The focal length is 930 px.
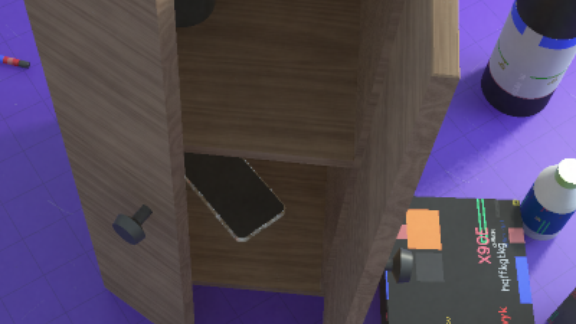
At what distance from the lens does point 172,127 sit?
1.969 ft

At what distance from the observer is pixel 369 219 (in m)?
0.657

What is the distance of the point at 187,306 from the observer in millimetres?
878

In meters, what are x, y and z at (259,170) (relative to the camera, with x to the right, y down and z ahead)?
(-0.032, 0.010, 1.073)

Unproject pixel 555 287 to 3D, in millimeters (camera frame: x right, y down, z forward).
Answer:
(299, 140, 1036)

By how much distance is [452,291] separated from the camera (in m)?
0.979

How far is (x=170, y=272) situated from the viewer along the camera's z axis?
81.4cm

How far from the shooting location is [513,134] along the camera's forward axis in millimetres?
1135

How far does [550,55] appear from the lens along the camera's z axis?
103.8 cm

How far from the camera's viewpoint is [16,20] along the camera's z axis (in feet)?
3.838
